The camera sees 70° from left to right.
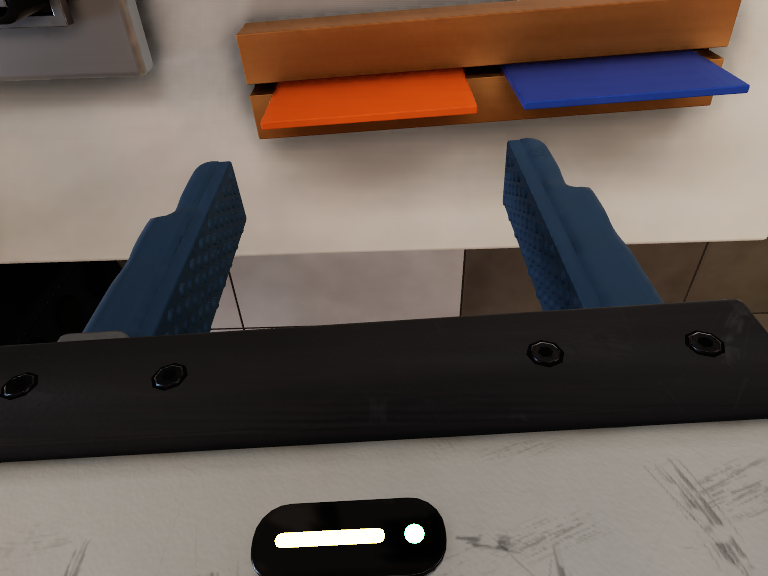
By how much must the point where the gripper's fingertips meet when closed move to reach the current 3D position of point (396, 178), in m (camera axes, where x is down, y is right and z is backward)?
(-0.019, 0.010, -0.092)

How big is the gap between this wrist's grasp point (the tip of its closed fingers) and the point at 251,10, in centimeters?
10.0

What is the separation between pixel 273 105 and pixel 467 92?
6.7cm

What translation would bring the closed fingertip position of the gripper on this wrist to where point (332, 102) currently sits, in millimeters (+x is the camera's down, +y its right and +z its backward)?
(-33, -14, -28)

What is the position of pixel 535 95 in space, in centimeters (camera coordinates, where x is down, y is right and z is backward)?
(-6.3, 5.0, -17.9)

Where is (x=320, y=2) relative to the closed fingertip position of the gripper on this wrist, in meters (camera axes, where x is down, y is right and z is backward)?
(-0.077, -0.020, -0.046)

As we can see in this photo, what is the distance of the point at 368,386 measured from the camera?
0.07 meters

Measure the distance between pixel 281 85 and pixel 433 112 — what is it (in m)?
0.07

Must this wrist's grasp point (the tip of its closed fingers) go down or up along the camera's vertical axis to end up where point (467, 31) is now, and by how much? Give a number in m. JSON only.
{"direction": "up", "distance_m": 0.061}

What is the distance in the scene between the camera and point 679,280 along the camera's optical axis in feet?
4.28

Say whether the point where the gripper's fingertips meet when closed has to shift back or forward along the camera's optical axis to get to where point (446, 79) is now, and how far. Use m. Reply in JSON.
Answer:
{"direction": "forward", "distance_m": 0.038}

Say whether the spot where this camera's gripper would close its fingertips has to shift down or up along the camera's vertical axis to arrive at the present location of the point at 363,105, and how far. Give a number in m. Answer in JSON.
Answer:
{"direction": "up", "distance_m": 0.030}

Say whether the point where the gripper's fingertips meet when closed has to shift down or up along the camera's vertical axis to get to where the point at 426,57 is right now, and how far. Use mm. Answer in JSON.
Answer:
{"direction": "up", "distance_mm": 54}

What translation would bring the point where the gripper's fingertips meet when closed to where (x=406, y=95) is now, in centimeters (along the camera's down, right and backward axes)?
(-3.5, 1.2, -2.8)

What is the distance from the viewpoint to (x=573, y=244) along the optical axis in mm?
112

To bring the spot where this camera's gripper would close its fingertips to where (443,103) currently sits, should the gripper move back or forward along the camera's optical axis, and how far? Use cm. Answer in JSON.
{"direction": "forward", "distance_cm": 1.9}

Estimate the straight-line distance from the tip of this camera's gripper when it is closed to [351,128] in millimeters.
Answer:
68

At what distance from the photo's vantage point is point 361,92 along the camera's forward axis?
0.19m

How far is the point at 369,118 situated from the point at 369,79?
0.04 m

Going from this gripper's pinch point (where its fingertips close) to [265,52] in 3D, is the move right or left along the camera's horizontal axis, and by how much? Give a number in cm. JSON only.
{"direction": "left", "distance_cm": 4.0}
